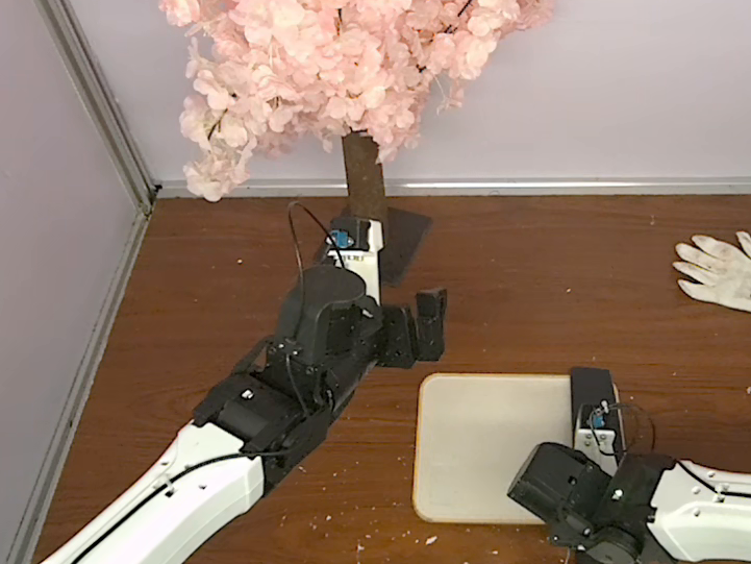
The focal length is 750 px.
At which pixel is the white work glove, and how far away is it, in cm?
(712, 269), 112.3 cm
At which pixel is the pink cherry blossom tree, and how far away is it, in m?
(302, 24), 0.633 m
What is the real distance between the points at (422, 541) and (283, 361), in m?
0.38
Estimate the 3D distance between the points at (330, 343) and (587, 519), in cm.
27.5
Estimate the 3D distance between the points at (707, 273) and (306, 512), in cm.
65.5
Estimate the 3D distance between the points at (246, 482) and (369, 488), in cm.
41.5
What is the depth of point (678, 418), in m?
0.98
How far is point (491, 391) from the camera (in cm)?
99.0
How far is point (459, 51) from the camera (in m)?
0.82
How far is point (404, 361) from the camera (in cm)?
71.2
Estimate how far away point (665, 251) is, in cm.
115.2
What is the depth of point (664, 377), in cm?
100.9
